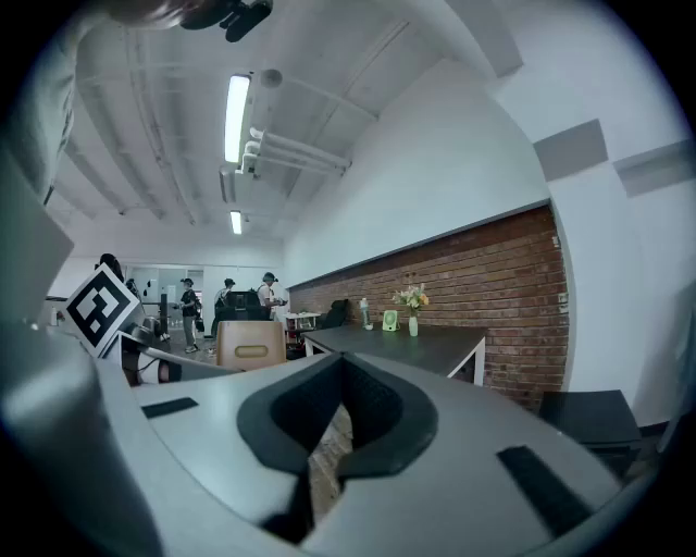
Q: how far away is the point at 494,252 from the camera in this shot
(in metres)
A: about 0.852m
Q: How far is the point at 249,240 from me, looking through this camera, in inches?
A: about 186.0in
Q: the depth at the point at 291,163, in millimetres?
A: about 1875mm
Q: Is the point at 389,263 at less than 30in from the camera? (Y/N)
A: N
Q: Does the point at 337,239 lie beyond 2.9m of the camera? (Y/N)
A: N
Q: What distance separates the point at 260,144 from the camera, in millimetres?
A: about 1438mm
